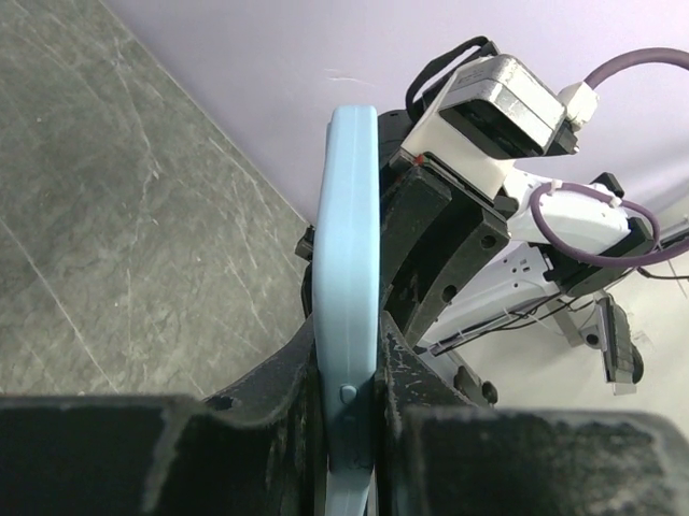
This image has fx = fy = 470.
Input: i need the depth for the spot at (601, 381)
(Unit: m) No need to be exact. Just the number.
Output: 1.24
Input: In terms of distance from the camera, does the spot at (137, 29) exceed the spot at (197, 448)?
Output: Yep
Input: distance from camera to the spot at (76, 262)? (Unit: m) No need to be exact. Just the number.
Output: 0.47
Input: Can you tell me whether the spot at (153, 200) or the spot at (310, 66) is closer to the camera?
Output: spot at (153, 200)
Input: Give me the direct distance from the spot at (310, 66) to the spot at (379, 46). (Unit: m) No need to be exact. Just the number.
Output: 0.11
